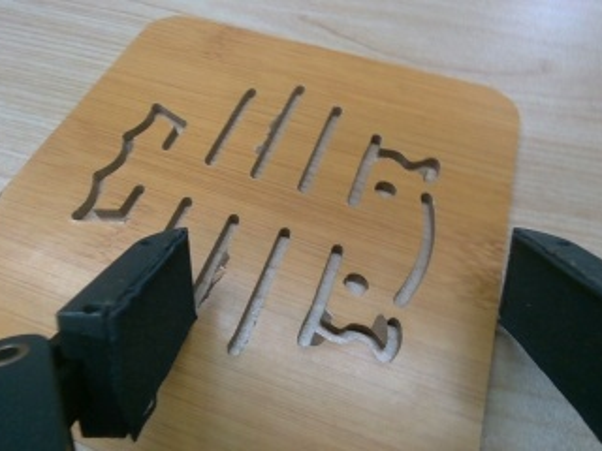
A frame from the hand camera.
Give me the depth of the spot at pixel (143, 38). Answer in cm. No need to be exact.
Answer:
approx. 16 cm
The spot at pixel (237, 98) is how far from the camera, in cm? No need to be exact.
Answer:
approx. 14 cm
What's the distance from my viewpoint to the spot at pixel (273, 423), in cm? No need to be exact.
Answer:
approx. 9 cm
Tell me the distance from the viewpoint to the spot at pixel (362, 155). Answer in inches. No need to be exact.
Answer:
approx. 5 in
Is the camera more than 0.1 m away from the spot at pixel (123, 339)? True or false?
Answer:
false
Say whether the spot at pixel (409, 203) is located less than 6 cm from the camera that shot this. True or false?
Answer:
false
